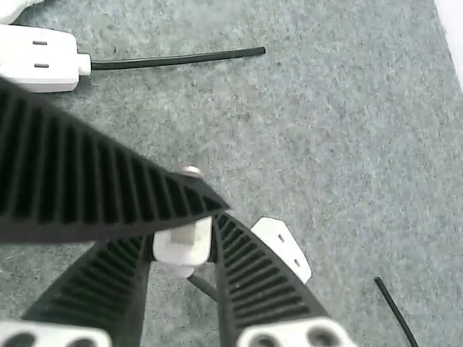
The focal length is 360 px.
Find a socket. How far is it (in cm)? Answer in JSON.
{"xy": [283, 246], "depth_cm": 23.2}
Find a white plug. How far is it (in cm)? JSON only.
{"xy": [181, 250], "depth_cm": 10.4}
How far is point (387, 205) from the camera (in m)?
0.311
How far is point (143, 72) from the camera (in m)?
0.232
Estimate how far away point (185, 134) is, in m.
0.238
